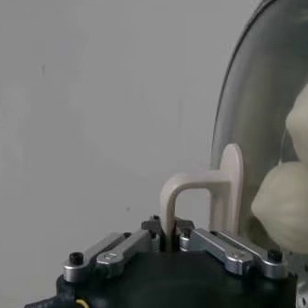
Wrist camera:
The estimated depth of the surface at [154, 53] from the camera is 18 inches.
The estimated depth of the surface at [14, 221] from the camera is 19 inches.
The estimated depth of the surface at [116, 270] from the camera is 6 inches.
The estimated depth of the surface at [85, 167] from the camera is 19 inches.
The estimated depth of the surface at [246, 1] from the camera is 18 inches.
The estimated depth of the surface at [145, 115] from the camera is 19 inches.
